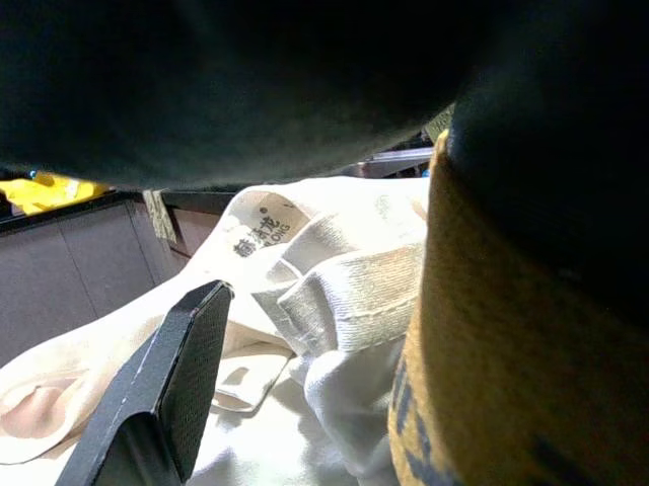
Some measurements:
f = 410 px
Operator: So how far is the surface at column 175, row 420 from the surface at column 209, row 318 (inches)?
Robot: Roughly 1.0 inches.
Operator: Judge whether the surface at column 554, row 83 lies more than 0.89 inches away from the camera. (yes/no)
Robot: yes
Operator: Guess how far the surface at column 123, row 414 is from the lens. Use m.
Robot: 0.067 metres, roughly.
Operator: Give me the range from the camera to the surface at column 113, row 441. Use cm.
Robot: Maybe 6.4 centimetres.
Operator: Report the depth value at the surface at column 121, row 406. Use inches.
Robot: Approximately 2.7 inches.
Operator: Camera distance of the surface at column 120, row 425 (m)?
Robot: Estimated at 0.065 metres.
